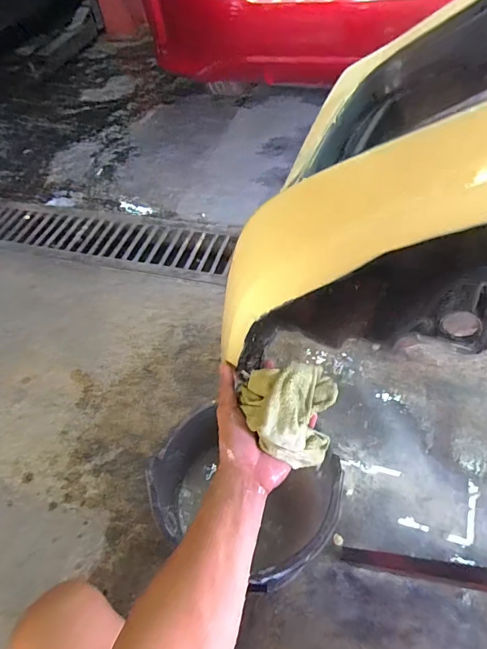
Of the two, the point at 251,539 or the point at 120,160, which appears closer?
the point at 251,539

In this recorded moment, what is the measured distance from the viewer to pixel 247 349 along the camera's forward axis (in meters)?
0.45

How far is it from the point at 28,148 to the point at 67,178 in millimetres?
356

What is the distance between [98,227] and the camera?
157.4cm

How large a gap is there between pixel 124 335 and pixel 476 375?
96.1cm

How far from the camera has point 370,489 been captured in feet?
2.94

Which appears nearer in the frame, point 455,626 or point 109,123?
point 455,626

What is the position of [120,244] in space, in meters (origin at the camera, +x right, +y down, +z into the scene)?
(-0.458, -0.298, 1.521)

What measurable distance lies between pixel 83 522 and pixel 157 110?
6.724ft

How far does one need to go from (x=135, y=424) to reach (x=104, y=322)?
15.08 inches

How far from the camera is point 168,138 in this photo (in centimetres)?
199.9

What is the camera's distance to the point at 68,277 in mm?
1423

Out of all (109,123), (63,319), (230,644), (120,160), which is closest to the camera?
(230,644)

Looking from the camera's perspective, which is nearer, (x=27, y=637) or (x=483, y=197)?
(x=483, y=197)

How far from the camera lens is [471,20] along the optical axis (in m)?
0.36

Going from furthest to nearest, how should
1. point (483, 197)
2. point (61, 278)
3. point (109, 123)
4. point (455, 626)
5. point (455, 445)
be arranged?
point (109, 123), point (61, 278), point (455, 445), point (455, 626), point (483, 197)

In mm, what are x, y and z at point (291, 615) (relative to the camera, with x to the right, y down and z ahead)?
(90, 545, 763)

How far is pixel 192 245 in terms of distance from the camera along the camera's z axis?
4.876 feet

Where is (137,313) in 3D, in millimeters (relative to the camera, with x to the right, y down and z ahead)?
(-328, -33, 1266)

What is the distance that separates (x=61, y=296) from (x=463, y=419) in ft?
4.09

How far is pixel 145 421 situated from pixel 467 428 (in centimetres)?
77.5

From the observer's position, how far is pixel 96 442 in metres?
0.99

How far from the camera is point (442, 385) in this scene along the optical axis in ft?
3.40
